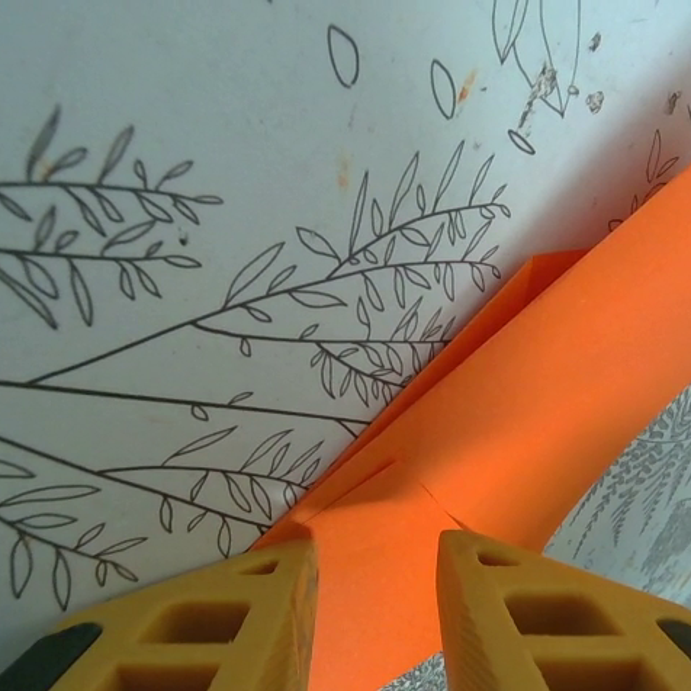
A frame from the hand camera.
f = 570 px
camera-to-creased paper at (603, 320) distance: 11.3 cm
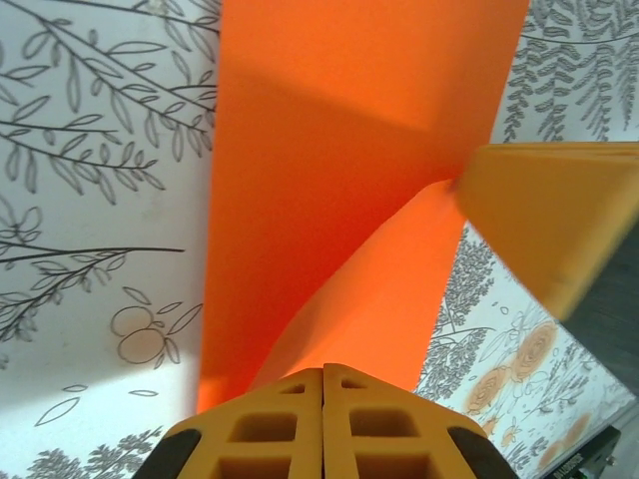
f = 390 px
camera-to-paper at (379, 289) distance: 12.8 cm
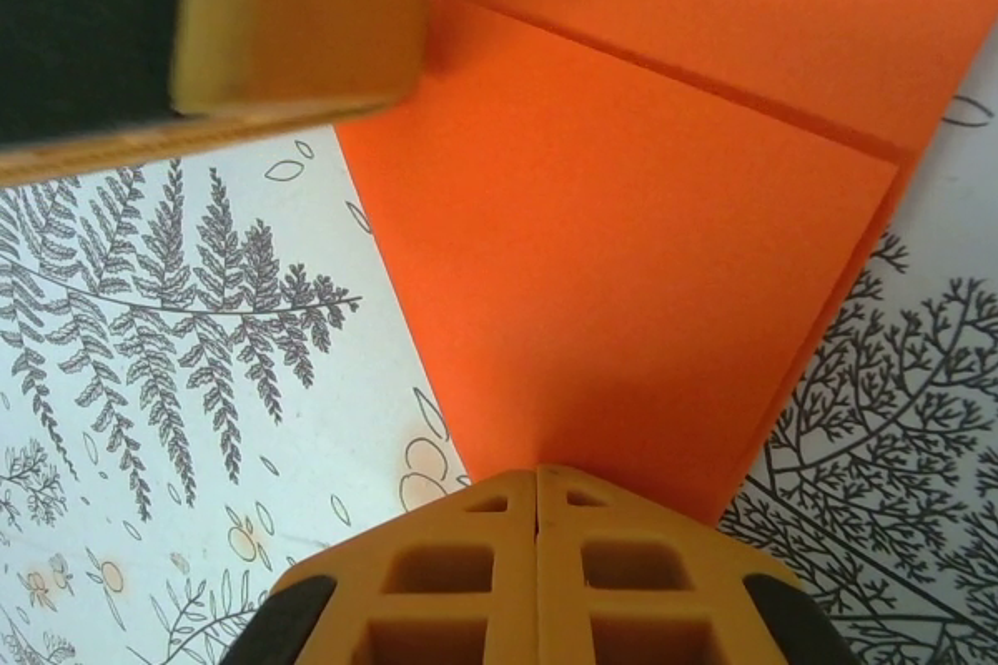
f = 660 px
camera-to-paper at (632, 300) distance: 8.3 cm
